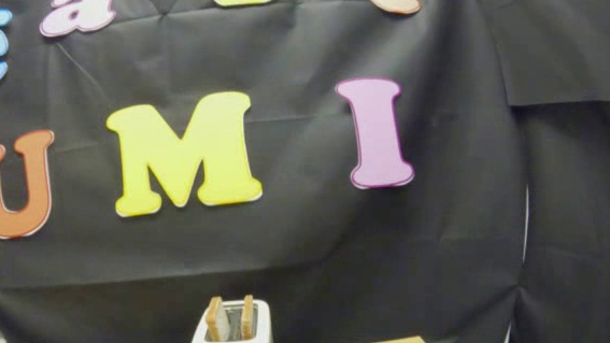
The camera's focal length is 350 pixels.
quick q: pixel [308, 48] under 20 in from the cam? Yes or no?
No.
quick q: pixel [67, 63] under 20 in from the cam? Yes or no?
No.
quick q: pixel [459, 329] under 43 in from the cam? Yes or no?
Yes.
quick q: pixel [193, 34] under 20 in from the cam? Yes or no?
No.
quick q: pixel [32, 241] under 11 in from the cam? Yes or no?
No.
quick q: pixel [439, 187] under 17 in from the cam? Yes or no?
No.
